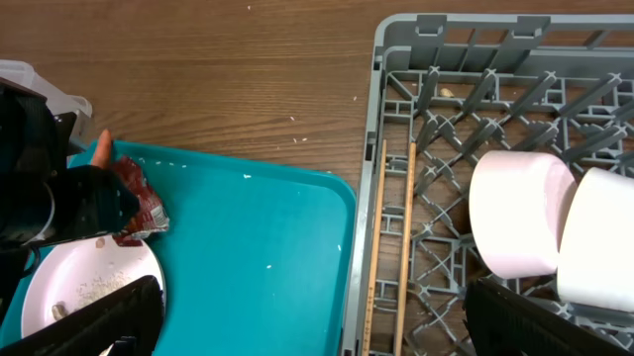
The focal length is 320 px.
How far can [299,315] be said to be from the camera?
36.0 centimetres

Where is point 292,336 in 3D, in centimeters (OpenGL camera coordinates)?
(-2.4, -17.8, -35.5)

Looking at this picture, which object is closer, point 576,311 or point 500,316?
point 500,316

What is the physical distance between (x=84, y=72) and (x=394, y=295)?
0.573m

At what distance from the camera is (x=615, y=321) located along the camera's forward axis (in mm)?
302

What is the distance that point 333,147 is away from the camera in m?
0.413

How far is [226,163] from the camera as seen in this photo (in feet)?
1.374

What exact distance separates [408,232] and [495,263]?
3.55 inches

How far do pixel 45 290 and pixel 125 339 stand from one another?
455 millimetres

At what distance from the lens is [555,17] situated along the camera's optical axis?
305 mm

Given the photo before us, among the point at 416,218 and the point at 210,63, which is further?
the point at 210,63

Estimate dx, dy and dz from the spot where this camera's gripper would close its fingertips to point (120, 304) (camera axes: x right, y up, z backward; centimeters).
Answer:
(-4.5, 0.5, 2.0)

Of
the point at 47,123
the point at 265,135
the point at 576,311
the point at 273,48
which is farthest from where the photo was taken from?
the point at 273,48

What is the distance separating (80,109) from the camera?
0.473 m

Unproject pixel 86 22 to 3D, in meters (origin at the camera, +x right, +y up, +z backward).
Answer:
(-0.392, 0.267, -0.548)

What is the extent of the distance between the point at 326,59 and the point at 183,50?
0.226m

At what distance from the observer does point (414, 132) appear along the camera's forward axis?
399 millimetres

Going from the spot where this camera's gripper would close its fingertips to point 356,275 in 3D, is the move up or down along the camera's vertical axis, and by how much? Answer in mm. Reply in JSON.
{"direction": "down", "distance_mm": 48}

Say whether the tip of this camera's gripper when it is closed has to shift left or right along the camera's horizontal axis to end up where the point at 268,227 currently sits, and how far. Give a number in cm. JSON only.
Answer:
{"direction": "left", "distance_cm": 5.5}

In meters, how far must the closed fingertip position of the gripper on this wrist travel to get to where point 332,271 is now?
0.284

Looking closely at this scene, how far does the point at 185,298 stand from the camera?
38.5cm

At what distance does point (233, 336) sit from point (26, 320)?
260 millimetres

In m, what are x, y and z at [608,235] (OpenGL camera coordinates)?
(0.210, -0.042, -0.227)

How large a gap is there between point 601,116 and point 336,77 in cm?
30.7

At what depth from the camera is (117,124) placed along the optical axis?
0.477 meters

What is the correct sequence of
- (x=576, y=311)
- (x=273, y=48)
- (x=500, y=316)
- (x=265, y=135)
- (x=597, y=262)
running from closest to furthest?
(x=500, y=316) → (x=597, y=262) → (x=576, y=311) → (x=265, y=135) → (x=273, y=48)
